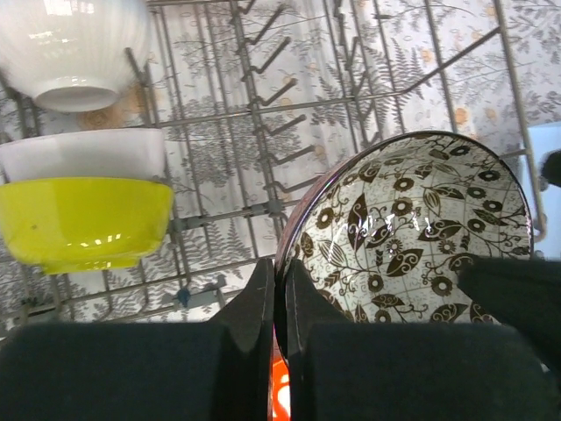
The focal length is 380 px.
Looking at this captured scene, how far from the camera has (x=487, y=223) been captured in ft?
0.564

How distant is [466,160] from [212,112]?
27.2 cm

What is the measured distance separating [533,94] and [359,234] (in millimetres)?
429

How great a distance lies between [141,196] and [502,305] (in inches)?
7.96

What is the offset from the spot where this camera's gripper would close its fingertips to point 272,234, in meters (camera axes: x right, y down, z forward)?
(-0.010, 0.004, 0.230)

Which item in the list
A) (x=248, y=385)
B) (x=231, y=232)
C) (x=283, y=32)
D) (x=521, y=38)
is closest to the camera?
(x=248, y=385)

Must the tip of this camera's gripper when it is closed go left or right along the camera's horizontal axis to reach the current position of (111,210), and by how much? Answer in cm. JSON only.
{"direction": "left", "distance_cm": 10.2}

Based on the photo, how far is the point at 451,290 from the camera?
0.604ft

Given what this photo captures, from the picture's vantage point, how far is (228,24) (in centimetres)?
38.5

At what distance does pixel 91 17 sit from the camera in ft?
0.738

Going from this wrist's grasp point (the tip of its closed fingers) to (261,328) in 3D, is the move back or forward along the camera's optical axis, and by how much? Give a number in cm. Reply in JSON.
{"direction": "back", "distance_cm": 7.0}

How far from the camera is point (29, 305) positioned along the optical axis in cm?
32.6

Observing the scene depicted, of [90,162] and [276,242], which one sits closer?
[90,162]

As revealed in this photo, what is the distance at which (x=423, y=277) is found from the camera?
0.620 feet

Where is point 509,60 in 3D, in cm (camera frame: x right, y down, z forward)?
(16.0, -10.5, 25.7)

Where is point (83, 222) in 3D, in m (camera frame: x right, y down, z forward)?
(-0.114, 0.007, 0.221)

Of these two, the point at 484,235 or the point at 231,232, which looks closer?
the point at 484,235

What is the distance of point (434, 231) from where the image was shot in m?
0.185

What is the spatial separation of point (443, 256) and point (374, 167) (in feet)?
0.202

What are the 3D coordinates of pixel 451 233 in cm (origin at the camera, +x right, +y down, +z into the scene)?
(8.4, 1.1, 18.2)

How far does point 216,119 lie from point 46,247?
0.205 m

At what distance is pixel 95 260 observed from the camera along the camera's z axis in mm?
233

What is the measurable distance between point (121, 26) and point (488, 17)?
44.0 cm

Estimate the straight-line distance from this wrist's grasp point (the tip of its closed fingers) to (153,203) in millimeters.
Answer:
133

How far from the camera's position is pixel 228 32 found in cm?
38.4

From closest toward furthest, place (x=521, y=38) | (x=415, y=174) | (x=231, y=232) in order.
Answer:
(x=415, y=174) < (x=231, y=232) < (x=521, y=38)

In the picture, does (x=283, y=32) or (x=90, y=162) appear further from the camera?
(x=283, y=32)
